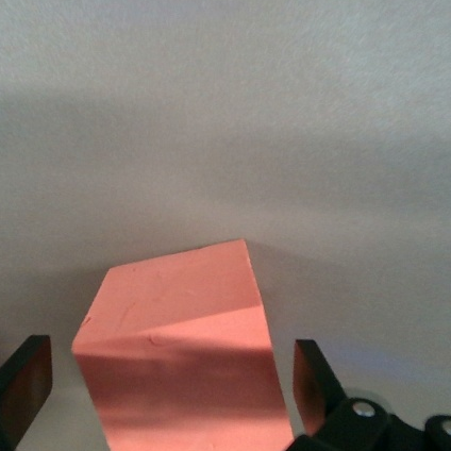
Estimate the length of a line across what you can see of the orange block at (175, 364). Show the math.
Real size ≈ 6.0 cm
Endpoints: (87, 385), (270, 342)
Apparent size = √((270 − 87)² + (385 − 342)²) = 188 px
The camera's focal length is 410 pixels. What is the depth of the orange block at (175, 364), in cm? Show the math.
Distance = focal length × real size / apparent size = 410 × 6.0 / 188 = 13.1 cm
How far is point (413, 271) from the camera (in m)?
0.183
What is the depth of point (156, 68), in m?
0.160
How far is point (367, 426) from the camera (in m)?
0.098
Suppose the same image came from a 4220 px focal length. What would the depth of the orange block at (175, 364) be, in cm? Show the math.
Distance = focal length × real size / apparent size = 4220 × 6.0 / 188 = 134.7 cm
